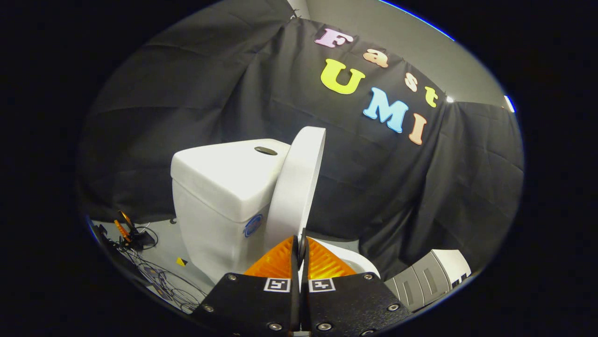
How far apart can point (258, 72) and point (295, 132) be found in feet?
1.94

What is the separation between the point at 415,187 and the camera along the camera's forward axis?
3.331 feet

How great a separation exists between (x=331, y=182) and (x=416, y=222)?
2.482ft

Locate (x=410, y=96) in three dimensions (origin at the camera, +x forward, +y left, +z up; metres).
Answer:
(0.925, -0.941, 0.790)

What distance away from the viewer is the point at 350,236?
1.18m

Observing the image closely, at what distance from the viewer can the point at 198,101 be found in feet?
1.97

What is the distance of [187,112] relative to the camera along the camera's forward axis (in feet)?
1.87

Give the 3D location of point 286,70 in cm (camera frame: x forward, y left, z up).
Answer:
(83.9, 12.4, 85.0)

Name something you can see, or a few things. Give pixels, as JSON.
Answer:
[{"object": "floor", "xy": [163, 243]}, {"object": "cabinet", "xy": [432, 276]}, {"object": "cloth wall", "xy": [187, 93]}, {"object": "flush button", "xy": [265, 150]}, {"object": "toilet lid", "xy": [296, 187]}, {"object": "tank", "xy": [215, 196]}]

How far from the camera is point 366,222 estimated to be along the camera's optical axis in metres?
1.14

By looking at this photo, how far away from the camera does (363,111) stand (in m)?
0.96

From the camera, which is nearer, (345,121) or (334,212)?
(345,121)

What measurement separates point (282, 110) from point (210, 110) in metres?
0.47

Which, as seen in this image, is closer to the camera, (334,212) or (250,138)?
(250,138)

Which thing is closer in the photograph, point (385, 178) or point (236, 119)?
point (236, 119)

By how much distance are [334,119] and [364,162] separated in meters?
0.40

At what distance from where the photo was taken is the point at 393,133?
981mm

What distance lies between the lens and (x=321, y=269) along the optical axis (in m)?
0.08
